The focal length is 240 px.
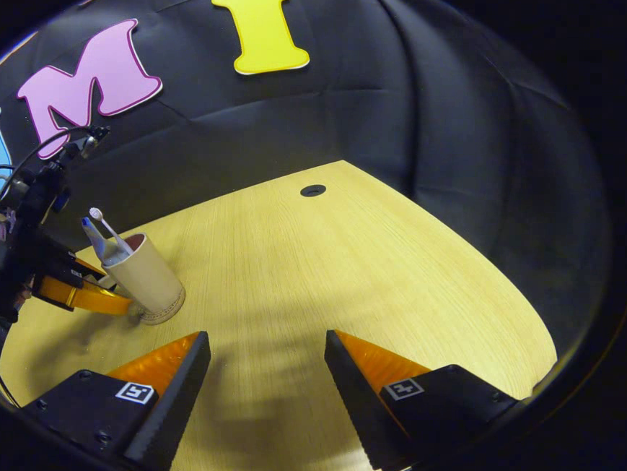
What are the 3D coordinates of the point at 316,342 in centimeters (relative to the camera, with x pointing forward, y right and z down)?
(19.8, 0.8, 11.3)

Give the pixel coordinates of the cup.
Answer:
(149, 280)

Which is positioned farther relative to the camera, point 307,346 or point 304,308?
point 304,308

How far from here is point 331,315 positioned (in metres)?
0.223

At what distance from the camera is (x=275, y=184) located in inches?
20.40

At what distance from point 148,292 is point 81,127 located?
0.440 metres

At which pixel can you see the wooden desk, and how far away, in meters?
(334, 257), 0.295 meters

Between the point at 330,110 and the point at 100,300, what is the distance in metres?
0.591

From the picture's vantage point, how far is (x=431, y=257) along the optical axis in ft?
0.861

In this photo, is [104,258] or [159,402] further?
[104,258]

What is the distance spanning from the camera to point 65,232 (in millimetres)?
374

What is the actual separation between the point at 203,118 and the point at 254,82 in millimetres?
136

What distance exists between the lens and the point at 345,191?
1.430 feet

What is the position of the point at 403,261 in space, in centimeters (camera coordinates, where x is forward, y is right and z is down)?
(26.8, 11.1, 3.4)

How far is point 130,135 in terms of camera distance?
32.9 centimetres

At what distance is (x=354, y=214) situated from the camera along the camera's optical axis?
36.7 centimetres

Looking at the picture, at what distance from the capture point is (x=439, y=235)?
0.291 m

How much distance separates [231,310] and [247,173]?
1.250 ft

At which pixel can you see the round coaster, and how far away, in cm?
(166, 313), 23.9 cm

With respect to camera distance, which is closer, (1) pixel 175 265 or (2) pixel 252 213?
(1) pixel 175 265
